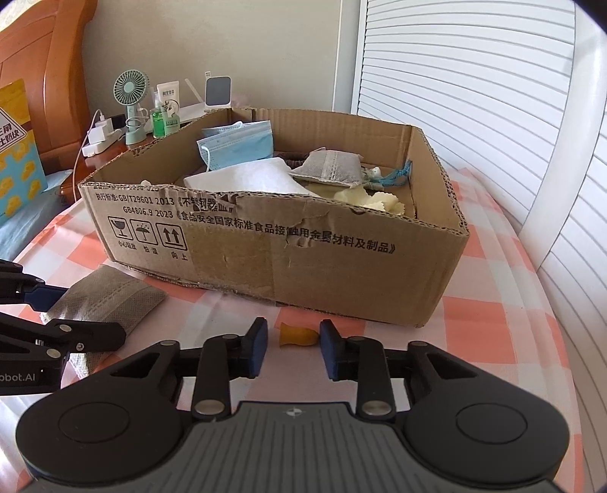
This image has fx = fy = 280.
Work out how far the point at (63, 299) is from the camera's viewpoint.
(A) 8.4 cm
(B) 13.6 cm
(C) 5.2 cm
(B) 13.6 cm
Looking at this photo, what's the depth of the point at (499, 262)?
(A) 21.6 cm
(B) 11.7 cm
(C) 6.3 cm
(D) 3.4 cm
(A) 21.6 cm
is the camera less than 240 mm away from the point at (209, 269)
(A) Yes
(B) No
(A) Yes
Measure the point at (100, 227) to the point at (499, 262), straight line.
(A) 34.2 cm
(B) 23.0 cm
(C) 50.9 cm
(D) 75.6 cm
(A) 34.2 cm
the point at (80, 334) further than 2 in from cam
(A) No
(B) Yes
(B) Yes
